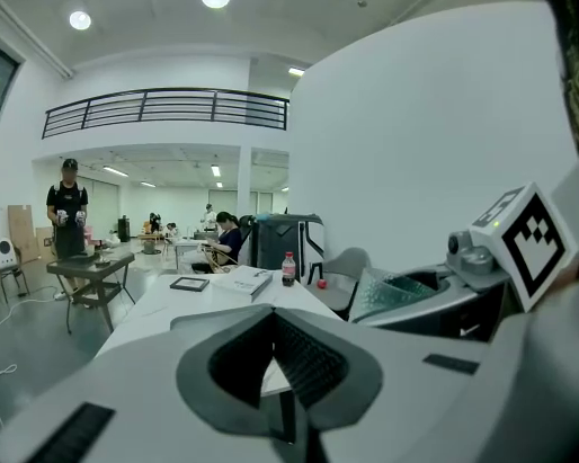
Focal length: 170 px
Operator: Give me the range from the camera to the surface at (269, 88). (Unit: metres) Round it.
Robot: 3.5 metres
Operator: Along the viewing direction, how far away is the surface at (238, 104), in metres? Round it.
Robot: 2.8 metres
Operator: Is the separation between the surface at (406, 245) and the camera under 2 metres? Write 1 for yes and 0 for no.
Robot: 1
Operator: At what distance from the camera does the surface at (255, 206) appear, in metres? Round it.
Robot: 5.0 metres
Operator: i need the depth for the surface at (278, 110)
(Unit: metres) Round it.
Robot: 3.1 metres
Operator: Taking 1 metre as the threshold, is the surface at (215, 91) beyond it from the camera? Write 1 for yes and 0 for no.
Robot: 1
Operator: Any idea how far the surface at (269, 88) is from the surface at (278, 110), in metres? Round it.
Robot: 1.1 metres
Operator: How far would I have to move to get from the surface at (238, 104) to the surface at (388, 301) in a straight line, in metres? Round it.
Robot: 3.9 metres
